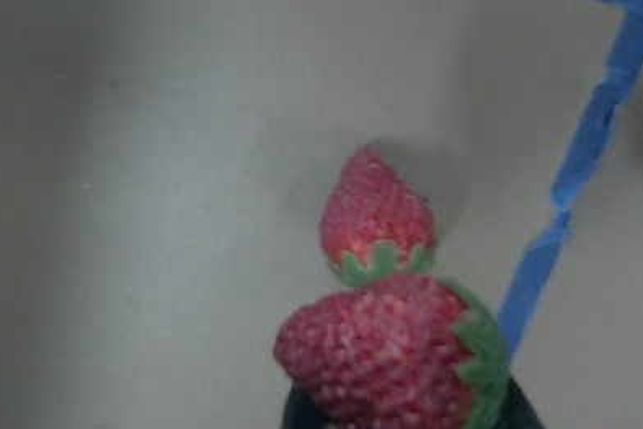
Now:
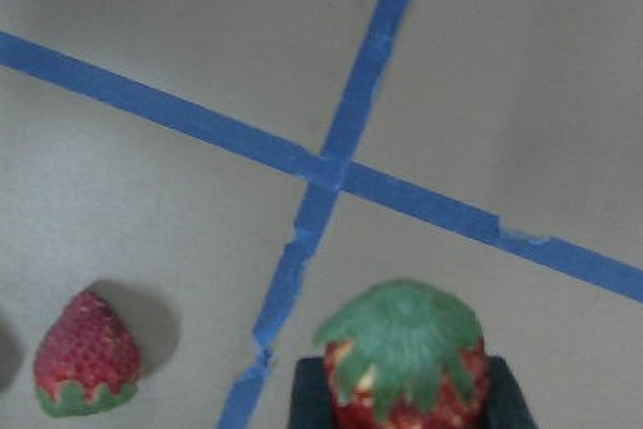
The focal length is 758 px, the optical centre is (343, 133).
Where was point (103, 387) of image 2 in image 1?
[419, 246]
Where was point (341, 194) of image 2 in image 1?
out of view
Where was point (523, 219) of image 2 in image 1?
out of view
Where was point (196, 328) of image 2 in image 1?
[486, 190]
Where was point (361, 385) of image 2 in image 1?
moved
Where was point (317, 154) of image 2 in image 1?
out of view
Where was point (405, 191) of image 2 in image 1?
out of view
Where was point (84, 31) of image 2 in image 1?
out of view
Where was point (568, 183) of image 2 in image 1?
out of view
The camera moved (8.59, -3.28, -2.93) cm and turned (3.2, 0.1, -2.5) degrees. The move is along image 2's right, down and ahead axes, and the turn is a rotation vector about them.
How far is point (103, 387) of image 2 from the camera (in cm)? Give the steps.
Match in image 1: (419, 246)
Lens distortion: small
Corrected for the turn = (419, 246) rotated by (-3.2, -0.1, 2.5) degrees = (412, 293)
Disparity in x = 412 - 103 = 309 px
Pixels from centre = 412 - 343 = 69 px
Depth = (focal length · move right - pixels from centre · move ahead) / disparity = (758 · 8.59 - 69 · (-2.93)) / 309 = (6511.22 - (-202.17)) / 309 = 6713.39 / 309 = 21.7 cm
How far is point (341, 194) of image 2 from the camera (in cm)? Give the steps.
Match in image 1: out of view, so can't triangulate
Estimated depth ≈ 23.1 cm
